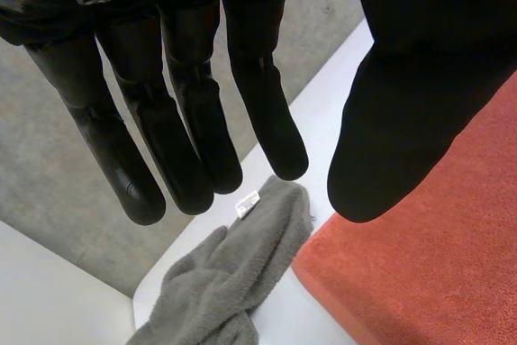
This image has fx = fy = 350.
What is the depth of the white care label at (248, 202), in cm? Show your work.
Real size ≈ 4.8 cm
Edge pixels: (237, 214), (258, 193)
Size in the image = √((258 - 237)² + (214 - 193)²) = 30 px
Distance = focal length × real size / size in the image = 350 × 4.8 / 30 = 56.0 cm
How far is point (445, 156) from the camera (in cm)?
35.7
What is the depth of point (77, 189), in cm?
70.7
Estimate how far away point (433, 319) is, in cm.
26.6
